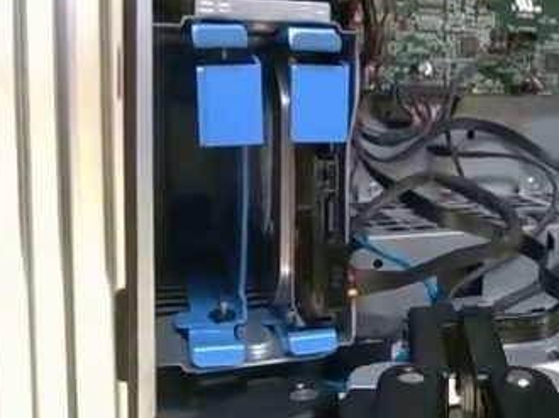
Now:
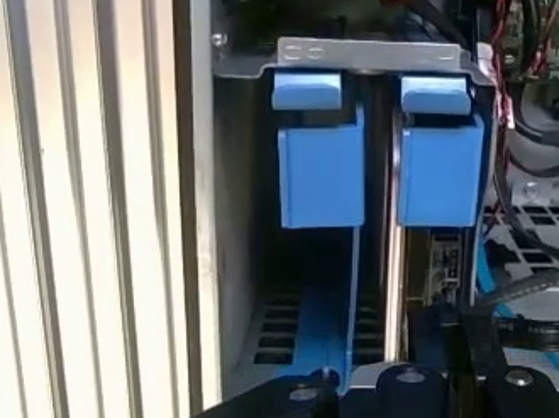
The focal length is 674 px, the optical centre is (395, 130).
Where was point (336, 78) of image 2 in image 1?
[240, 26]
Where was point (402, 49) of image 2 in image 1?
[288, 7]
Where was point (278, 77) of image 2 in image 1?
[195, 26]
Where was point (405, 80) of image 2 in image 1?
[291, 29]
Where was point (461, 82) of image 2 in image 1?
[332, 31]
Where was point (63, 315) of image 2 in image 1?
out of view
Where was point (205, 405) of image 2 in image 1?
[138, 298]
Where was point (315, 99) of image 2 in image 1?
[228, 37]
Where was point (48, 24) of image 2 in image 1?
out of view
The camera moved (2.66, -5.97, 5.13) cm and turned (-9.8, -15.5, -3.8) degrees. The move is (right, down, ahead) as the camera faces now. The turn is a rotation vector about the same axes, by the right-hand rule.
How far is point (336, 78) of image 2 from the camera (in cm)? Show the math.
Same point in image 1: (240, 26)
Lens distortion: small
Without the rotation = (240, 26) rotated by (9.8, 15.5, 3.8) degrees = (434, -97)
Disparity in y = -97 − 78 = -175 px
Pixels from centre = -97 − 130 = -227 px
Depth = (focal length × move down − pixels from centre × move ahead) / disparity = (674 × (-5.97) − (-227) × 5.13) / (-175) = (-4023.78 − (-1164.51)) / (-175) = -2859.27 / (-175) = 16.3 cm
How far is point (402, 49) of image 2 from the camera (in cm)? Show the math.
Same point in image 1: (288, 7)
Lens distortion: small
Without the rotation = (288, 7) rotated by (9.8, 15.5, 3.8) degrees = (484, -118)
Disparity in y = -118 − 49 = -167 px
Pixels from centre = -118 − 130 = -248 px
Depth = (focal length × move down − pixels from centre × move ahead) / disparity = (674 × (-5.97) − (-248) × 5.13) / (-167) = (-4023.78 − (-1272.24)) / (-167) = -2751.54 / (-167) = 16.5 cm
